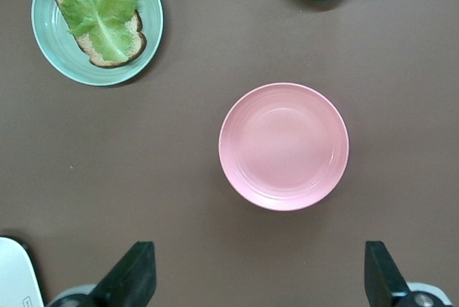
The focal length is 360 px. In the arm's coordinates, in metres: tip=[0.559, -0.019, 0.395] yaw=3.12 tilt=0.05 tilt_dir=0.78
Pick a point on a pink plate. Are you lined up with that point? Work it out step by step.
Pink plate: at (283, 137)
Spot straight below the gripper: (285, 123)
Error right in the image ≈ -0.003 m
Error up in the image ≈ -0.024 m
Image right, in the arm's axes = (cos(yaw), sin(yaw)) = (cos(3.12), sin(3.12)) = (-1.000, 0.022)
Image up, in the arm's axes = (-sin(yaw), cos(yaw)) = (-0.022, -1.000)
Move = error right * image right + error up * image up = -0.003 * (-1.000, 0.022) + (-0.024) * (-0.022, -1.000) = (0.004, 0.024) m
Target = tip + move = (0.559, -0.019) + (0.004, 0.024) = (0.563, 0.005) m
Distance to move = sqrt(0.004^2 + 0.024^2) = 0.024 m
Lined up (within 0.02 m)? 0.024 >= 0.02, so no
